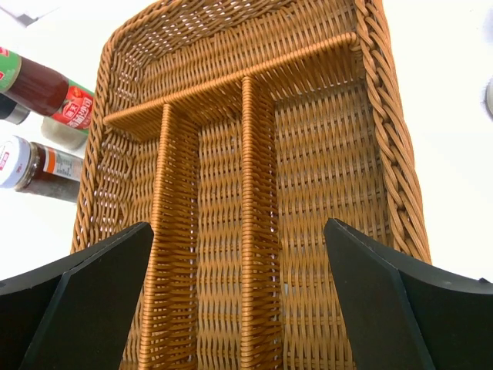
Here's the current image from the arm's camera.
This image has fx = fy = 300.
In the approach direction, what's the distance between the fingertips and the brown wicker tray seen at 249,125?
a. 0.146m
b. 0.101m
b. 0.101m
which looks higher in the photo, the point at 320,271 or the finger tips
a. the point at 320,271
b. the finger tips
b. the finger tips
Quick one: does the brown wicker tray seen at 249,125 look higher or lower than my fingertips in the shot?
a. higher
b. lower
a. higher
